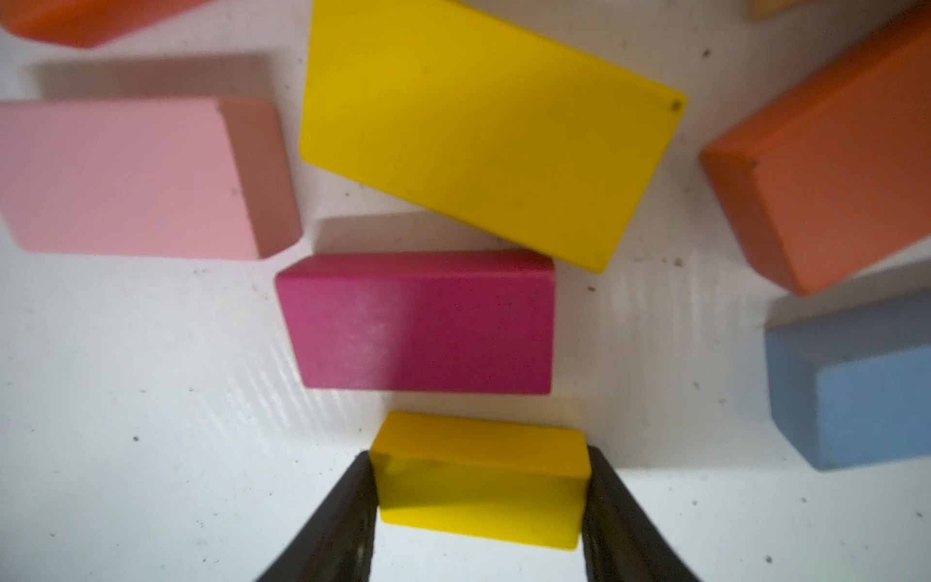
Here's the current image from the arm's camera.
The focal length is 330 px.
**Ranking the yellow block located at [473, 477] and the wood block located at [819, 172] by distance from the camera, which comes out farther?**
The yellow block.

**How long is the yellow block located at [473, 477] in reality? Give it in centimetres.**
Approx. 5.7 cm.

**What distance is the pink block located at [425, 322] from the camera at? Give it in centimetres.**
Approx. 7.1 cm.

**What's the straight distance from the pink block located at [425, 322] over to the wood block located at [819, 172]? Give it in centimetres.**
Approx. 7.5 cm.

